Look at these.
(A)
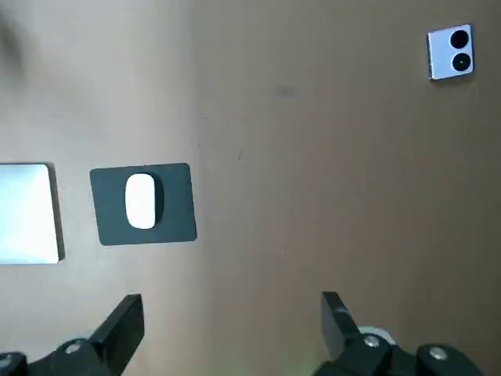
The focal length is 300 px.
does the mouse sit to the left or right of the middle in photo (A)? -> Left.
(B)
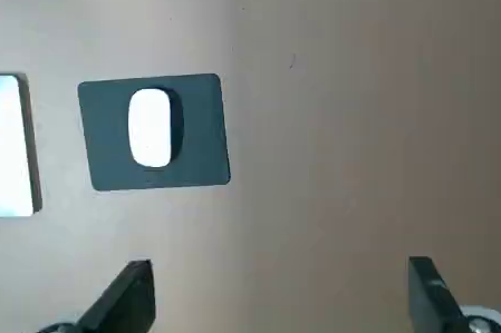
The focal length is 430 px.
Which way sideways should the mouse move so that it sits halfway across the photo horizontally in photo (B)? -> Right.
